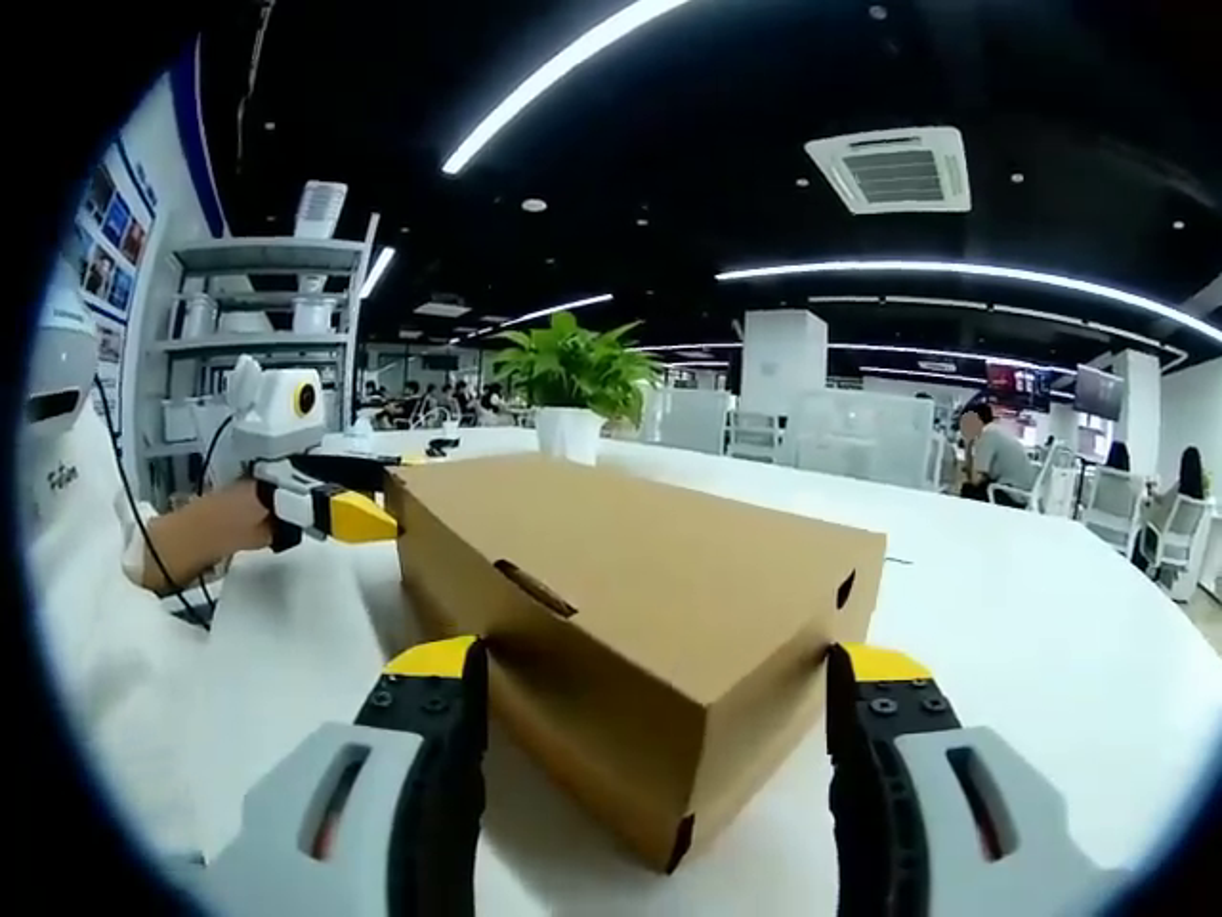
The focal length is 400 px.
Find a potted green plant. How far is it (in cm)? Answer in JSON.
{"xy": [579, 373], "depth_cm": 79.9}
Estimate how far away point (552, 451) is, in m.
0.864
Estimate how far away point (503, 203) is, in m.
2.901
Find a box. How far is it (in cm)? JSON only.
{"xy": [659, 621], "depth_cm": 9.3}
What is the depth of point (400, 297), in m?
4.700
